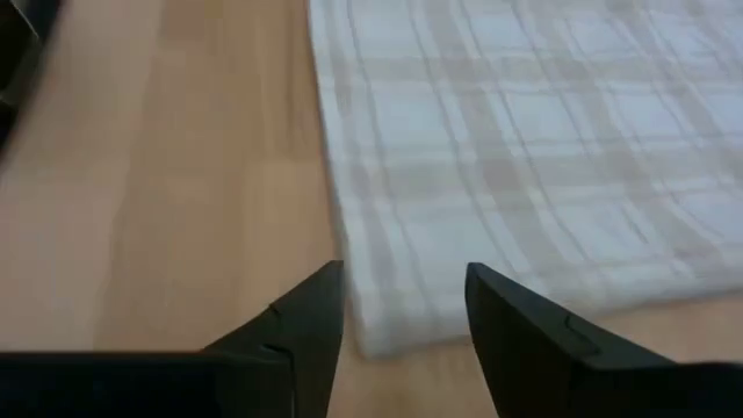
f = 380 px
Is the cloth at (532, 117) left or right of the robot hand? Use a full sentence. -> To line up with the cloth, the gripper must shift right.
you need to point at the cloth - up or down in your camera picture? Use a full sentence. -> For the fingers to point right at the cloth, the wrist-cam view says move up.
how far in front of the tool tip is the cloth, along the approach
Use a full sentence. -> The forward distance from the fingertips along the gripper's axis to the cloth is 12.1 centimeters.
